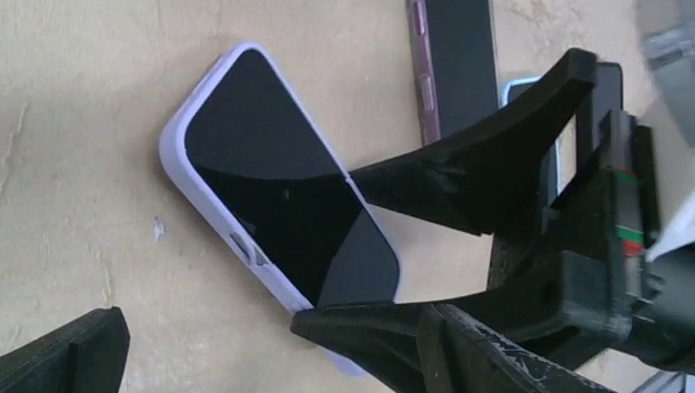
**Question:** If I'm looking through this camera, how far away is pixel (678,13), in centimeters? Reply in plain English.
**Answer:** Pixel (678,13) sits 14.2cm from the camera.

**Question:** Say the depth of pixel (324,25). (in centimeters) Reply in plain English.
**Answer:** Pixel (324,25) appears at a camera distance of 27.0cm.

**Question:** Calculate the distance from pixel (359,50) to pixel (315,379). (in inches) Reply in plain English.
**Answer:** The Euclidean distance from pixel (359,50) to pixel (315,379) measures 6.6in.

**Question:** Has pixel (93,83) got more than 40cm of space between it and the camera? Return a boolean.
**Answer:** False

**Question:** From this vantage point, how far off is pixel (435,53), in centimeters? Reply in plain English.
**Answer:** From the lens, pixel (435,53) is about 31.9cm away.

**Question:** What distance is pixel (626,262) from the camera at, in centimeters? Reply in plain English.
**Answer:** From where the picture was taken, pixel (626,262) is about 15.8cm away.

